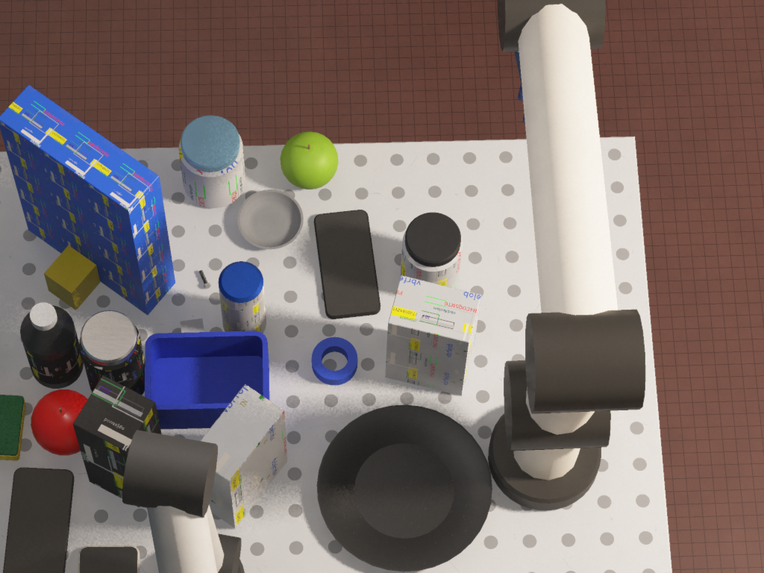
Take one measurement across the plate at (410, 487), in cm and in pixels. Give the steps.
True span ≈ 20.6 cm
Edges: (317, 487), (492, 487)
Span in the image = 492 − 317 = 175 px
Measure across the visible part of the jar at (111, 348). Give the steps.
True span ≈ 8.1 cm
Edges: (111, 310), (111, 380)
Span in the image = 380 − 310 = 70 px
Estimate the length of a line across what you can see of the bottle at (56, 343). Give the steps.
True span ≈ 6.2 cm
Edges: (25, 352), (77, 338)
Span in the image = √((77 − 25)² + (352 − 338)²) = 54 px
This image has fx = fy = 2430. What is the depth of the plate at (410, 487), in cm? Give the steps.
Depth = focal length × true span / span in the image = 2430 × 20.6 / 175 = 286.0 cm
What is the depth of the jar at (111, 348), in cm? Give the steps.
Depth = focal length × true span / span in the image = 2430 × 8.1 / 70 = 281.2 cm
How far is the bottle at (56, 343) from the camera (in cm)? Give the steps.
Depth = focal length × true span / span in the image = 2430 × 6.2 / 54 = 279.0 cm
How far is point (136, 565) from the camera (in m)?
2.836
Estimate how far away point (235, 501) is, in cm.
278.3
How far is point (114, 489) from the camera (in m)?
2.858
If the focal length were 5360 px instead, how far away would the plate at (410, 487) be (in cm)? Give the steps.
Depth = focal length × true span / span in the image = 5360 × 20.6 / 175 = 630.9 cm
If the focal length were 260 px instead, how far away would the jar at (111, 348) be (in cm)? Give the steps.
Depth = focal length × true span / span in the image = 260 × 8.1 / 70 = 30.1 cm
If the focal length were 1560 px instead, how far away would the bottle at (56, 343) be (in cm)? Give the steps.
Depth = focal length × true span / span in the image = 1560 × 6.2 / 54 = 179.1 cm
